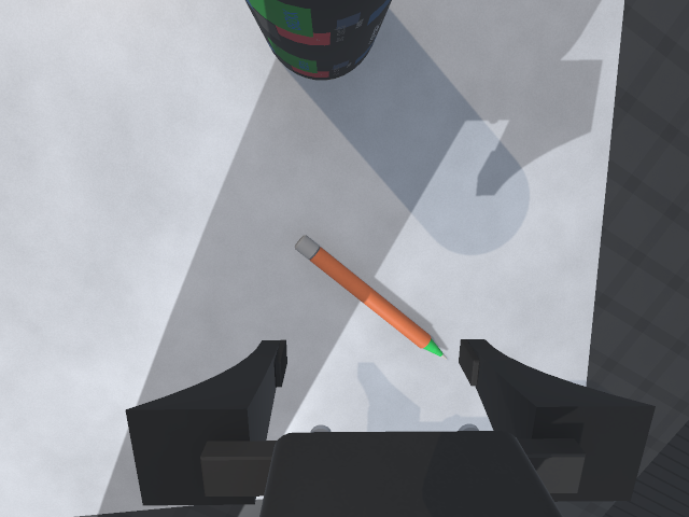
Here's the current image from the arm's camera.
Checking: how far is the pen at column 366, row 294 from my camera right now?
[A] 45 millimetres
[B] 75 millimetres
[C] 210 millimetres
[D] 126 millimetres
C
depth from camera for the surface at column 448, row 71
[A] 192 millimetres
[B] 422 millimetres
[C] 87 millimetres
A
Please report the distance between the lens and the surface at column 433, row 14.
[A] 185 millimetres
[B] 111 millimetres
A
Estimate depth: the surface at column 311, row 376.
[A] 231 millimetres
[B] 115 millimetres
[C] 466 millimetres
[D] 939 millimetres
A
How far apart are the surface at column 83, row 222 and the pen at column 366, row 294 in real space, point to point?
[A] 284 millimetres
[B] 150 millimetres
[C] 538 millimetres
B
